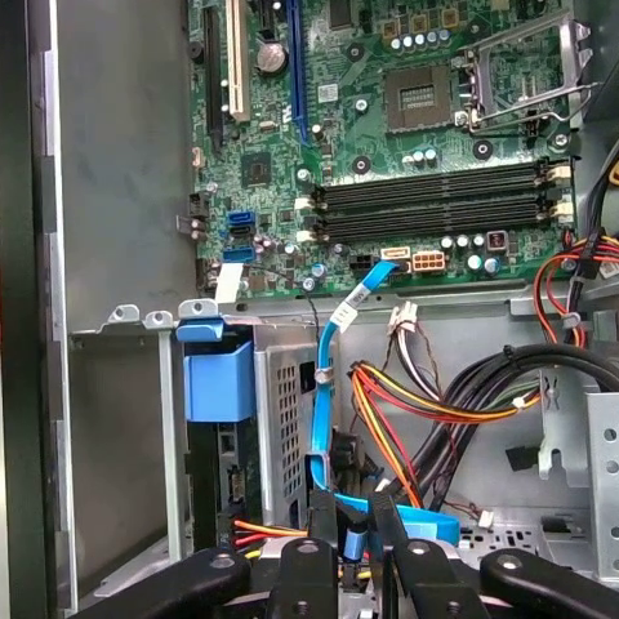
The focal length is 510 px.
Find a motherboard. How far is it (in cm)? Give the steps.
Position in the image: (369, 132)
Edge pixels: (194, 148), (568, 148)
Apparent span = 568 - 194 = 374 px
Actual span: about 24.0 cm
Depth = focal length * actual span / apparent span = 510 * 24.0 / 374 = 32.7 cm
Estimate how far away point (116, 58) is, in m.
0.289
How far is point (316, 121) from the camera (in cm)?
33.6
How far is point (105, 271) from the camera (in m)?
0.270
